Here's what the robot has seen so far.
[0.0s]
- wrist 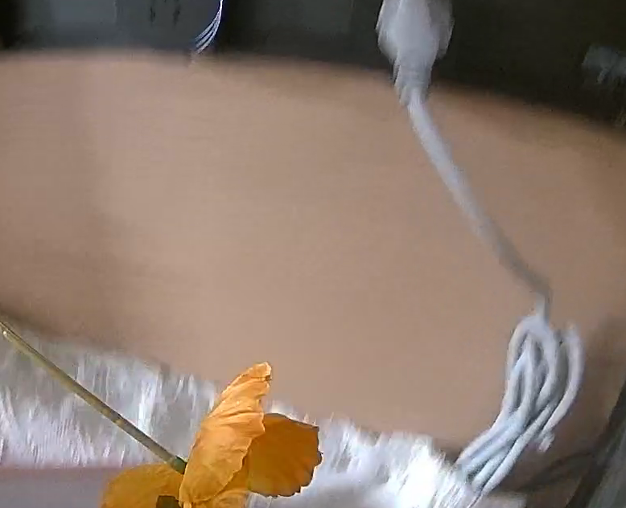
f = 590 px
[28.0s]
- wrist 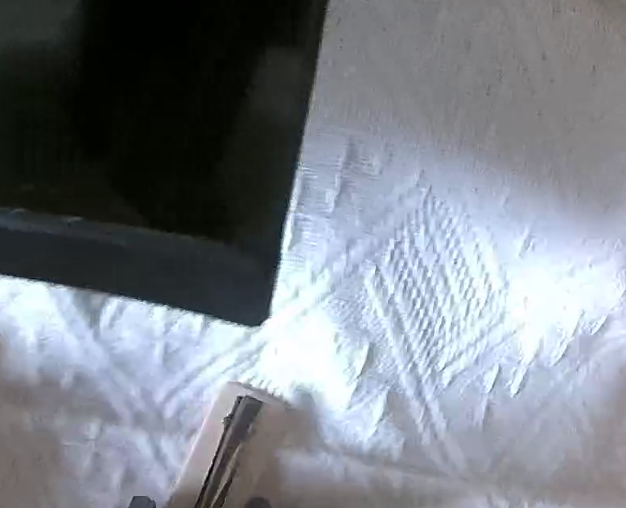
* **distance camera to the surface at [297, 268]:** 0.145 metres
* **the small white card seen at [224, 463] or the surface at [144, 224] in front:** the surface at [144, 224]
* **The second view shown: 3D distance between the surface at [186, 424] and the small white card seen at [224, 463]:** 0.013 metres
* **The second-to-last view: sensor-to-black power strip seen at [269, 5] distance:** 0.297 metres
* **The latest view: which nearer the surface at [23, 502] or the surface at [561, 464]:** the surface at [23, 502]
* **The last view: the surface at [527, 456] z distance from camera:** 0.151 metres
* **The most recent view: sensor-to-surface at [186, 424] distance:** 0.138 metres
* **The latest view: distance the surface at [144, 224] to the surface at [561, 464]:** 0.137 metres
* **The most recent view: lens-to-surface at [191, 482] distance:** 0.132 metres
